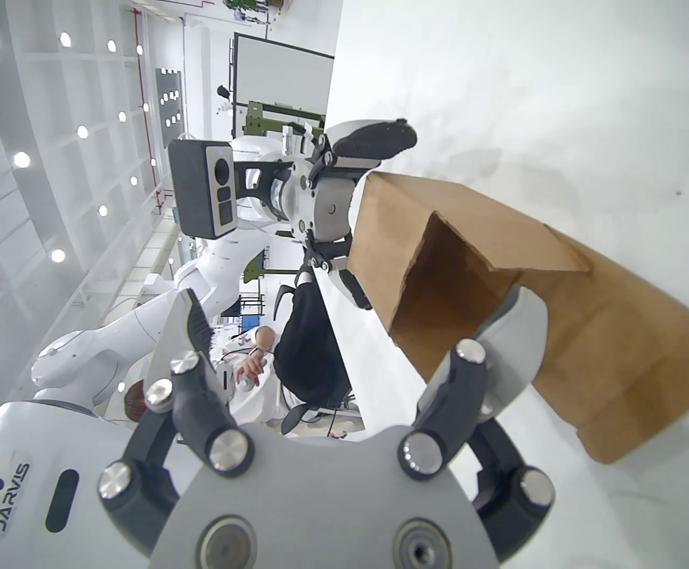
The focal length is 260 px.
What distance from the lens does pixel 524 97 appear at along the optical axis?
15.1 cm

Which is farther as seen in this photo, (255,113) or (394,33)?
(255,113)

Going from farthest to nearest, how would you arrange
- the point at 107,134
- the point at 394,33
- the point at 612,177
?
1. the point at 107,134
2. the point at 394,33
3. the point at 612,177

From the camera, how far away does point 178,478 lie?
36.2cm

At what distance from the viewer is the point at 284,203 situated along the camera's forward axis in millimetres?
244

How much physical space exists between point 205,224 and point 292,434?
3.065 feet

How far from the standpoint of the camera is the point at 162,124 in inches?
223.28

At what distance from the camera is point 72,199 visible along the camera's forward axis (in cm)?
414.5

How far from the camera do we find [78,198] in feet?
13.953

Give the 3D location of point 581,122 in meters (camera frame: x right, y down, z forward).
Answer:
(0.127, -0.076, 0.121)

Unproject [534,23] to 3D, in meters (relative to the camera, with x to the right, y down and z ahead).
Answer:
(0.120, -0.149, 0.139)

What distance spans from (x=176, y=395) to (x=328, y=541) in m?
0.051

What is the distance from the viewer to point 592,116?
0.381 feet

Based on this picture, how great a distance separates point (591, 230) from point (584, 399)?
8.2 centimetres

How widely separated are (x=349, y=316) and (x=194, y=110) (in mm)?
6920

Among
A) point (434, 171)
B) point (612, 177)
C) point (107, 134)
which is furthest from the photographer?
point (107, 134)

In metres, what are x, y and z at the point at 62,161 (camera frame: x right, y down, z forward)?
(-4.448, -1.735, 3.828)

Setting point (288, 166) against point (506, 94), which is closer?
point (506, 94)

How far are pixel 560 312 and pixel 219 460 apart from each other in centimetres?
15.6

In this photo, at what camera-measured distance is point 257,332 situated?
1.115 metres

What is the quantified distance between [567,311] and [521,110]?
125mm

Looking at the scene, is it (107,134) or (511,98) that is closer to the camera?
(511,98)

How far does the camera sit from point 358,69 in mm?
384
